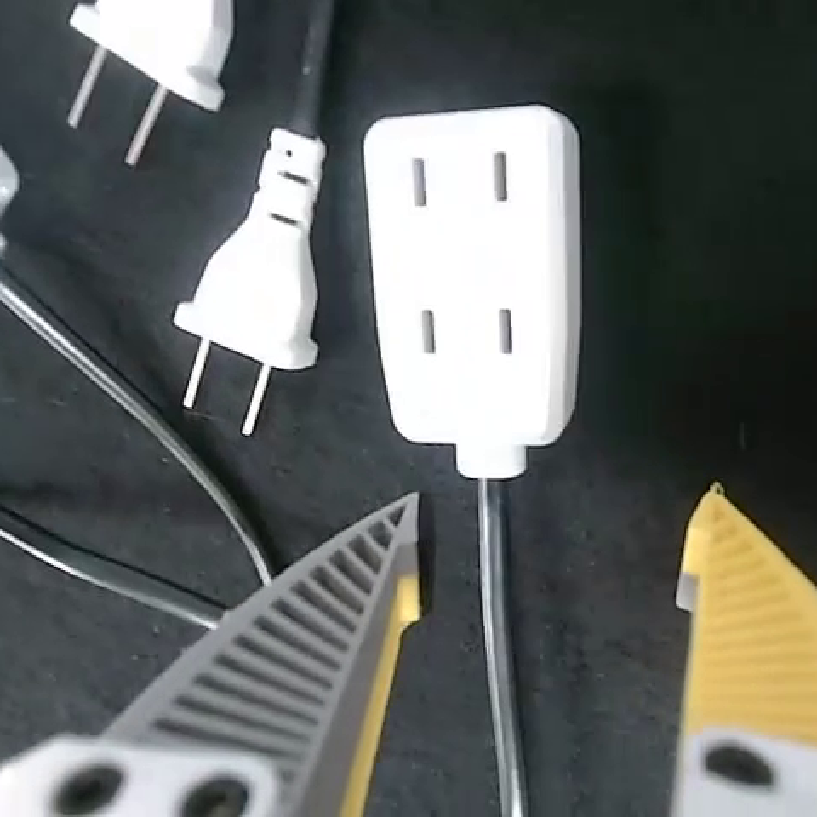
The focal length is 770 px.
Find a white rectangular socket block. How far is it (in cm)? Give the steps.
Position in the image: (472, 188)
Edge pixels: (470, 111), (479, 477)
Apparent span = √((479 − 470)² + (477 − 111)²) = 366 px
Physical span ≈ 6.0 cm
Depth = focal length × physical span ÷ apparent span = 770 × 6.0 ÷ 366 = 12.6 cm
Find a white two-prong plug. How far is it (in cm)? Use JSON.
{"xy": [256, 298], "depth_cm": 14.4}
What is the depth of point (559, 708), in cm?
15.5
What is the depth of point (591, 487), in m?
0.141
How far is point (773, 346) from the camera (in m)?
0.128
